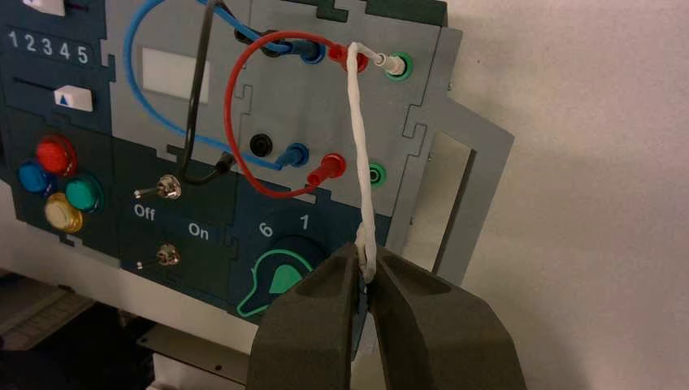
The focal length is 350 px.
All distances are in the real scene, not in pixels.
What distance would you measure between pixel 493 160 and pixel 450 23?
118 millimetres

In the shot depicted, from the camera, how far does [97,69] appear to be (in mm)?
225

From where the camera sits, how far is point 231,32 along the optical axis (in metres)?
0.19

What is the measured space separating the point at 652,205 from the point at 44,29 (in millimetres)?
423

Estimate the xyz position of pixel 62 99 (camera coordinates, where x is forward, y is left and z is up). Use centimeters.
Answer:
(22.1, 18.2, 6.1)

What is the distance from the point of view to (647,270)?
243 mm

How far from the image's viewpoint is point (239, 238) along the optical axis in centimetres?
23.1

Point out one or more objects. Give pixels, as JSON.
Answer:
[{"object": "white wire", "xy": [358, 146]}]

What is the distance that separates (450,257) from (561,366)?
7.34 inches

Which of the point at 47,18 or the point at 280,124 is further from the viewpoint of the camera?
the point at 47,18

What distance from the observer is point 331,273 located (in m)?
0.10

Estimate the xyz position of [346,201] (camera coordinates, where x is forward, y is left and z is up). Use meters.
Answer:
(0.200, -0.002, -0.005)

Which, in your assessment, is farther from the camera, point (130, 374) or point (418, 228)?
point (130, 374)

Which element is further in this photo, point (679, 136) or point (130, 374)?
point (130, 374)

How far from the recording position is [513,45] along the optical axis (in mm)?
228

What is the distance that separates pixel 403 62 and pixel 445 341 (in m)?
0.13

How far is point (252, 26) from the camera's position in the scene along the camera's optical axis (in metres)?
0.19

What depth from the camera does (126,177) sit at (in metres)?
0.24
